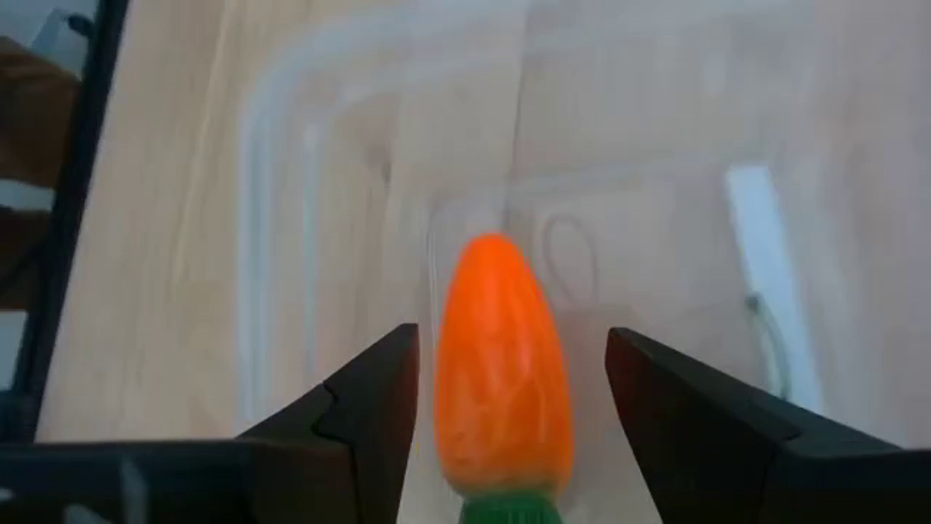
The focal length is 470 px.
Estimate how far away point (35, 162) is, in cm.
22.5
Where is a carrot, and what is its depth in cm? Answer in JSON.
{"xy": [502, 417], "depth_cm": 11.3}
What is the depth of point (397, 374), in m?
0.081
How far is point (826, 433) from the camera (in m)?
0.061
